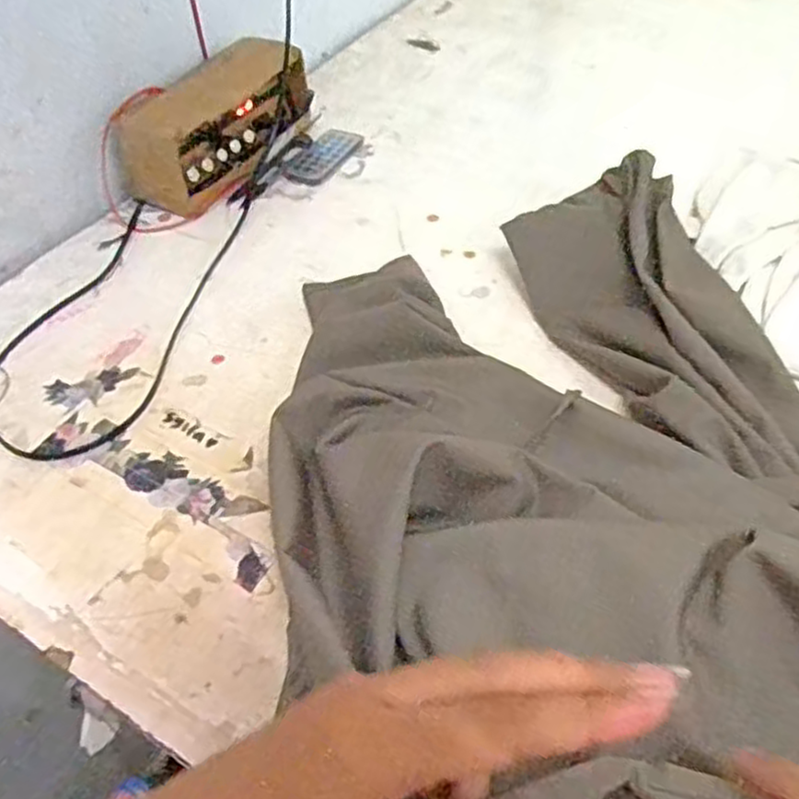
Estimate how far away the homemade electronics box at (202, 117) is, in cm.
66.3
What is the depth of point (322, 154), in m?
0.687
